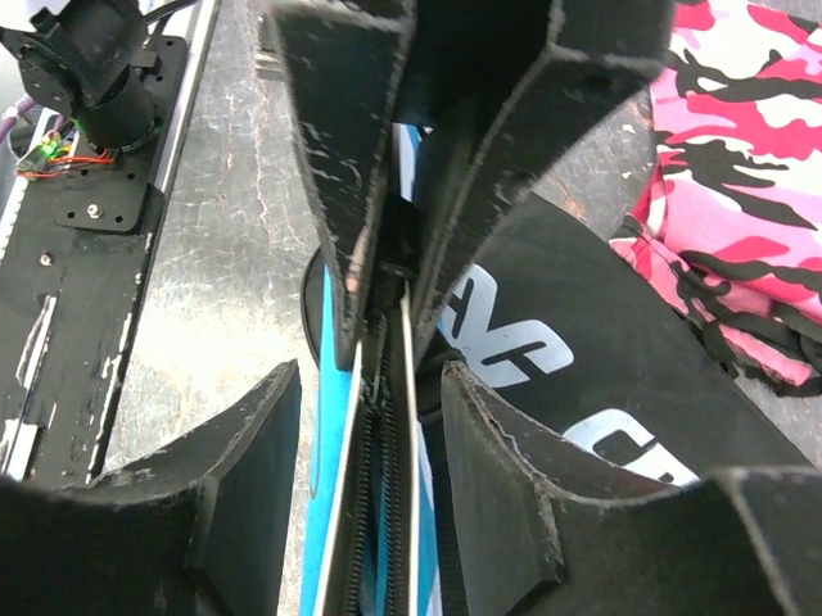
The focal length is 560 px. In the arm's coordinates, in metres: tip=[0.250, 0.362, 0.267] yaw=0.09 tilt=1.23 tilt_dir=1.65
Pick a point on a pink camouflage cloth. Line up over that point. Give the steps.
Pink camouflage cloth: pixel (771, 234)
Going straight down, the gripper lands at: (371, 378)
Error right in the image ≈ 0.284 m
Error up in the image ≈ 0.148 m
Image right, in the arm's axes = (cos(yaw), sin(yaw)) = (cos(0.09), sin(0.09)) = (0.996, 0.090)
Image up, in the arm's axes = (-sin(yaw), cos(yaw)) = (-0.090, 0.996)
Move = error right × image right + error up × image up = 0.284 × (0.996, 0.090) + 0.148 × (-0.090, 0.996) = (0.270, 0.173) m
Target = tip + move = (0.250, 0.362) + (0.270, 0.173) = (0.520, 0.535) m
Length of the move = √(0.270² + 0.173²) = 0.321 m
Already lined up (within 0.02 m)? 0.321 ≥ 0.02, so no
